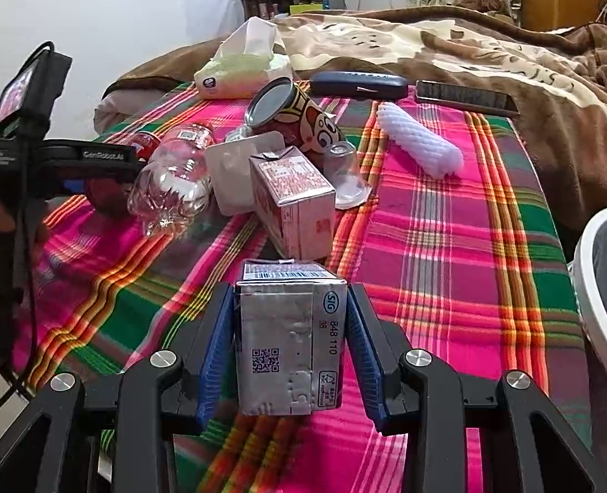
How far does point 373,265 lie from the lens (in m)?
0.223

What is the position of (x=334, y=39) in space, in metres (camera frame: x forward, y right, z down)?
(1.039, 0.116, -0.713)

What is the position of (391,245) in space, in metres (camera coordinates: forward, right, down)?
(0.237, 0.061, 0.000)

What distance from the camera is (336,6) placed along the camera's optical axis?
210.1cm

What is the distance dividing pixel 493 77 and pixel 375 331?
0.752m

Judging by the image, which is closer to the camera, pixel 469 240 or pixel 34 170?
pixel 34 170

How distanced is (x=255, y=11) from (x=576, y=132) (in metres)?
2.462

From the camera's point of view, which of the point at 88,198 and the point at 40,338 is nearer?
the point at 40,338

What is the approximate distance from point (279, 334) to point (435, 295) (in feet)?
0.417

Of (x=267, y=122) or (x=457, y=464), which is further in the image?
(x=267, y=122)

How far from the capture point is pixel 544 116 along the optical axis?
0.537 m

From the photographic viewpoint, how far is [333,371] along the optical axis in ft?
0.367

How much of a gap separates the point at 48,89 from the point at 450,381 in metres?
0.265

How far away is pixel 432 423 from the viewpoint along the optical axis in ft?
0.197

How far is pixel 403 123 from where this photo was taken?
311mm

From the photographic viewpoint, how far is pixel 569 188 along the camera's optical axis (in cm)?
52.1

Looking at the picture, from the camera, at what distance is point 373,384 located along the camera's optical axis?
0.078 metres

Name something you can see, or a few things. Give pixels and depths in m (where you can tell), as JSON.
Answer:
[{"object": "white cup", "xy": [233, 174], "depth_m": 0.253}, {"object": "silver drink carton", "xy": [289, 341], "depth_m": 0.109}, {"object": "cartoon can", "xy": [294, 113], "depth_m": 0.242}, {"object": "clear cup", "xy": [344, 174]}, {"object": "pink carton", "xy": [294, 208], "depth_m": 0.197}, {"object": "white foam sleeve", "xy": [419, 141], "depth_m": 0.292}]
